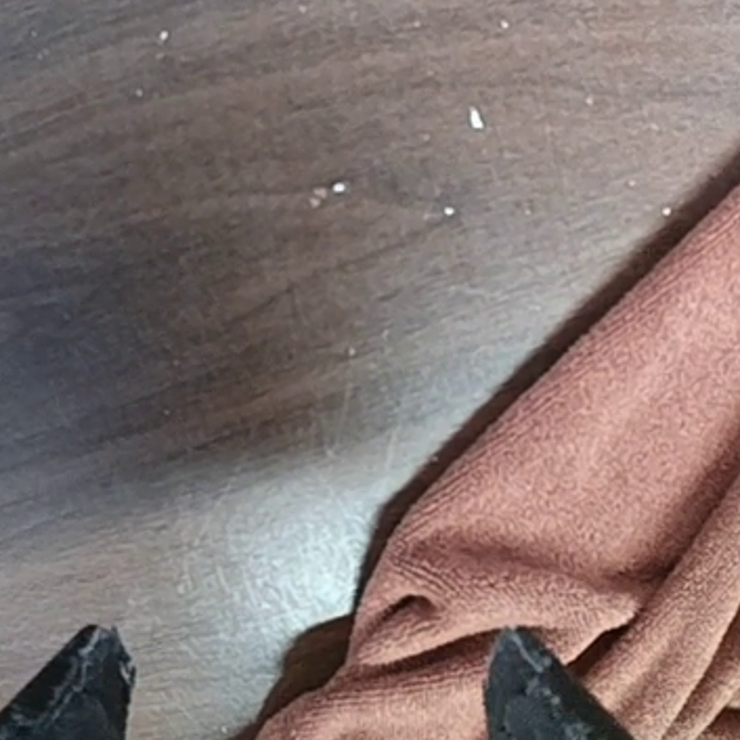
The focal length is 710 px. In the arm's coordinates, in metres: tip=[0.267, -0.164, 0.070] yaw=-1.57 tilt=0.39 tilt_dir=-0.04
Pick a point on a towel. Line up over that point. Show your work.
Towel: at (709, 506)
Going straight down, the gripper lands at: (299, 525)
Error right in the image ≈ 0.106 m
Error up in the image ≈ -0.002 m
Image right, in the arm's axes = (cos(yaw), sin(yaw)) = (cos(-1.57), sin(-1.57)) = (0.001, -1.000)
Image up, in the arm's axes = (-sin(yaw), cos(yaw)) = (1.000, 0.001)
Move = error right * image right + error up * image up = 0.106 * (0.001, -1.000) + (-0.002) * (1.000, 0.001) = (-0.002, -0.106) m
Goal = tip + move = (0.267, -0.164) + (-0.002, -0.106) = (0.265, -0.270) m
Distance to move = sqrt((-0.002)^2 + (-0.106)^2) = 0.106 m
Already lined up (within 0.02 m)? 0.106 >= 0.02, so no
